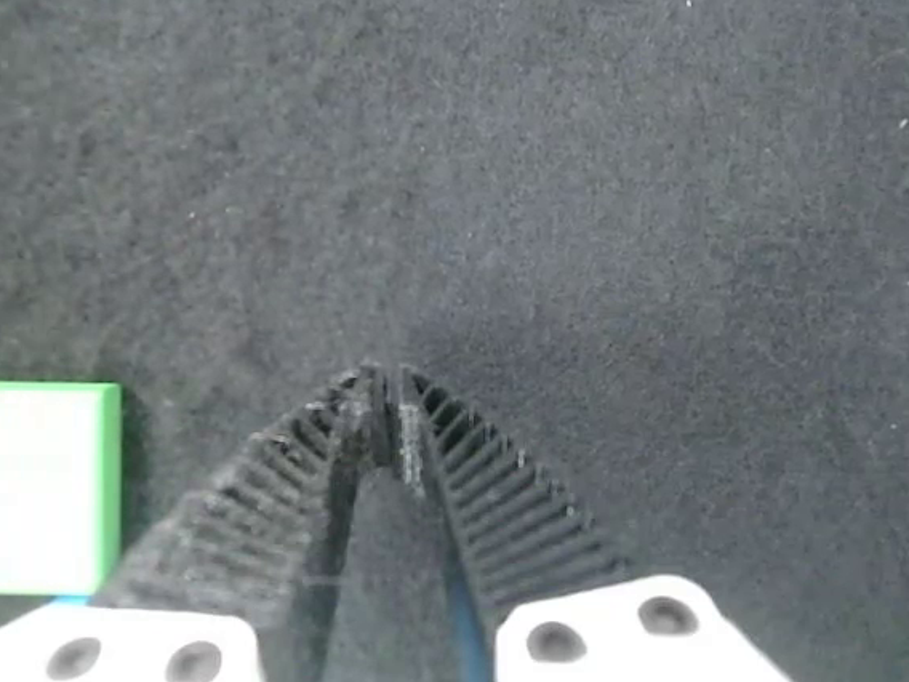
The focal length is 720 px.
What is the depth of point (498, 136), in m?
0.14
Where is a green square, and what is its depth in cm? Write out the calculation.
Location: (24, 487)
Edge pixels: (32, 383), (32, 594)
Span in pixels = 594 − 383 = 211 px
Actual span ≈ 3.5 cm
Distance = focal length × actual span ÷ span in pixels = 720 × 3.5 ÷ 211 = 11.9 cm
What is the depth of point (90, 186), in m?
0.13
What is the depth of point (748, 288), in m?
0.14
